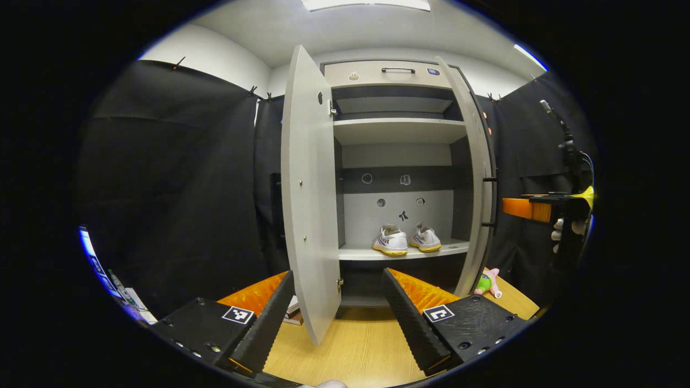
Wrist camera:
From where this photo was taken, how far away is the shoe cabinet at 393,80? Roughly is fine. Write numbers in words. Forty-two centimetres.
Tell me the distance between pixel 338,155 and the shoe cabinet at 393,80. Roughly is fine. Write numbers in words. Thirty-seven centimetres.
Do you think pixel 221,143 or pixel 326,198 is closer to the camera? Pixel 326,198.
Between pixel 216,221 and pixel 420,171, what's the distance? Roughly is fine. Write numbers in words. One hundred centimetres.
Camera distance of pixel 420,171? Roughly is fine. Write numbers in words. Sixty-nine centimetres.
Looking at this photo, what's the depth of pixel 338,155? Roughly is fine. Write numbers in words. Sixty-five centimetres.
